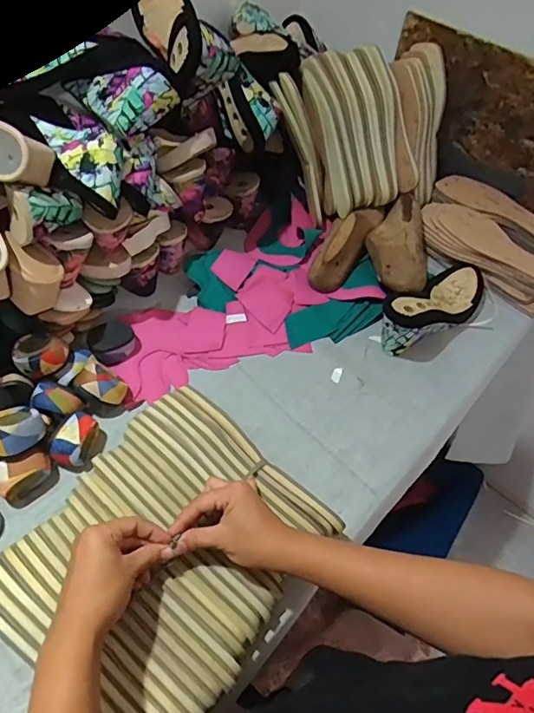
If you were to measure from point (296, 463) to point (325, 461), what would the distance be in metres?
0.04

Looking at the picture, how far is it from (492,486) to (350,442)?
92.3 cm

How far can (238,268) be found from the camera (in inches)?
30.42

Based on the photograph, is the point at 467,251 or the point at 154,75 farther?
the point at 467,251

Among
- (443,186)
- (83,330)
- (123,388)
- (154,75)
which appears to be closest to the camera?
(154,75)

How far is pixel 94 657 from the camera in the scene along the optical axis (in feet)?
1.16

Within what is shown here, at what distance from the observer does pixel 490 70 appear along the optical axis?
0.76m

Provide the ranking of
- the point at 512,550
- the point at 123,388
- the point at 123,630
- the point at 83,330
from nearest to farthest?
the point at 123,630 → the point at 123,388 → the point at 83,330 → the point at 512,550

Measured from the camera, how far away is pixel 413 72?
756 millimetres

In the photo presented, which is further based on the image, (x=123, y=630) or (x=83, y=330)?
(x=83, y=330)

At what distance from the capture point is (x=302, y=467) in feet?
2.02

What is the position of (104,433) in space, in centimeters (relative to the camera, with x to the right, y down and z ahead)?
(-20.7, 9.7, 63.1)

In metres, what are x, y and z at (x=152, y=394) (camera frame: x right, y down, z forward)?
(-0.154, 0.050, 0.664)

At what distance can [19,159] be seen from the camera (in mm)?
509

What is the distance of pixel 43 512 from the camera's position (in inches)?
22.32

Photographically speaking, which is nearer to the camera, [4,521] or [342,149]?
[4,521]

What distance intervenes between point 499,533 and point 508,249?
88.9cm

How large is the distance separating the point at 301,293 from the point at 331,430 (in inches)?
9.05

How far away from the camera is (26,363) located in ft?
1.96

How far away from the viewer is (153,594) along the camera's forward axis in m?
0.46

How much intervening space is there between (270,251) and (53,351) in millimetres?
388

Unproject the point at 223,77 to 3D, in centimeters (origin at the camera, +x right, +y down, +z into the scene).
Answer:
(-5.3, -33.5, 59.7)

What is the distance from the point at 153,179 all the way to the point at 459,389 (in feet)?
1.64
